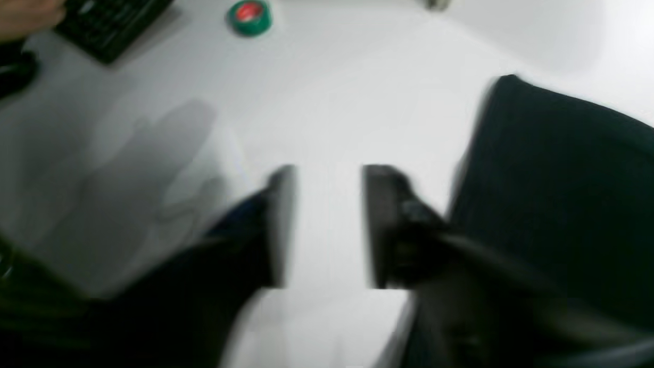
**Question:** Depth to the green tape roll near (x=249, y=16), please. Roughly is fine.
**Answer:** 0.42 m.

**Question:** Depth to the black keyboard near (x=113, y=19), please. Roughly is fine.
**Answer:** 0.42 m.

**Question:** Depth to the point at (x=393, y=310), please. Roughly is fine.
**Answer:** 0.23 m.

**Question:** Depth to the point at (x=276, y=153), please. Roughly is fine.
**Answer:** 0.31 m.

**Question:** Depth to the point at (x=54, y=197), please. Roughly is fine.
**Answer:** 0.34 m.

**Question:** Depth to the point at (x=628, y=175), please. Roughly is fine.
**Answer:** 0.24 m.

